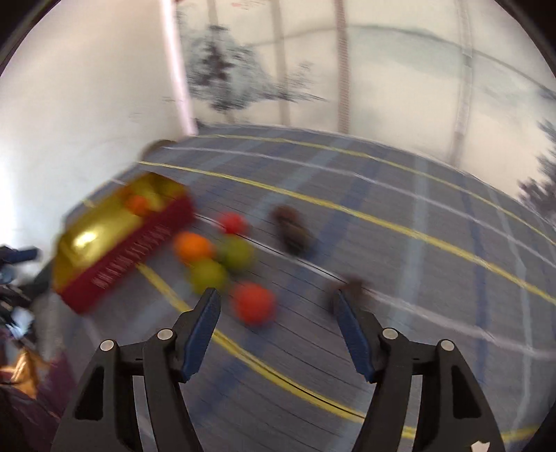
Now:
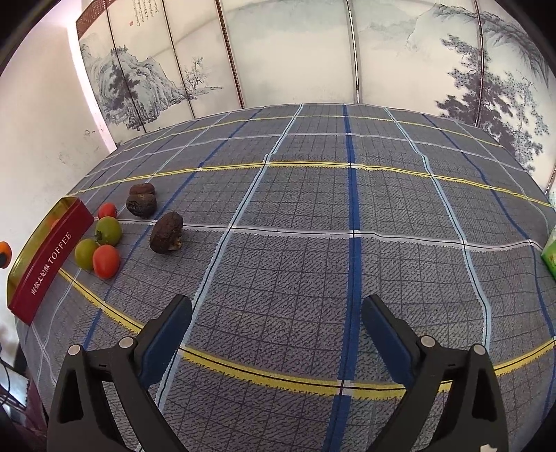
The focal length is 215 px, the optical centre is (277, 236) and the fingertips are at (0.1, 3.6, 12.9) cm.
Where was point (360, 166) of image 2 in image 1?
[485, 264]
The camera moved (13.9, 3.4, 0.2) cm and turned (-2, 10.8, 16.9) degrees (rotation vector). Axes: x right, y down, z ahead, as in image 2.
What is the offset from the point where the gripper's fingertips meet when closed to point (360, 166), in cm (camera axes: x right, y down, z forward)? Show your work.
Match in image 1: (485, 264)
Lens distortion: too large to triangulate
Estimated depth ≈ 22.6 cm
Right of the camera ≈ 9.7 cm
Down from the camera ≈ -8.1 cm
Offset = (right, down, depth) − fingertips = (9.7, -8.1, 22.6) − (0.1, 3.6, 12.9) = (9.6, -11.7, 9.7) cm
Would the fingertips close on that exact spot? no
